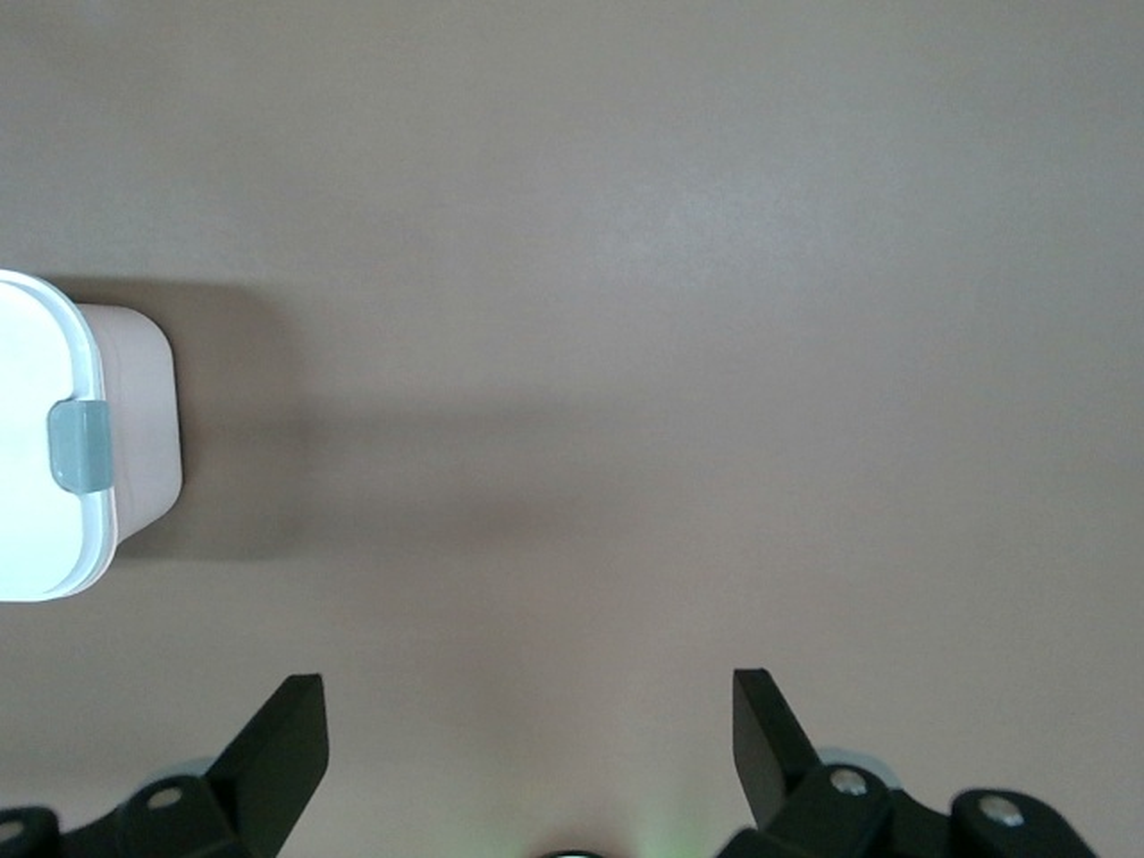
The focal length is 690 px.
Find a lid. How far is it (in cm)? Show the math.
Pixel: (58, 508)
Edges: (58, 290), (58, 596)
Span in the image = 596 - 290 = 306 px
Real span ~ 22.4 cm
Depth = focal length * real span / span in the image = 690 * 22.4 / 306 = 50.5 cm
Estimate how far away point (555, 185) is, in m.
0.58
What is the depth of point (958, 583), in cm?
63.6
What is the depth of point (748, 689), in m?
0.16
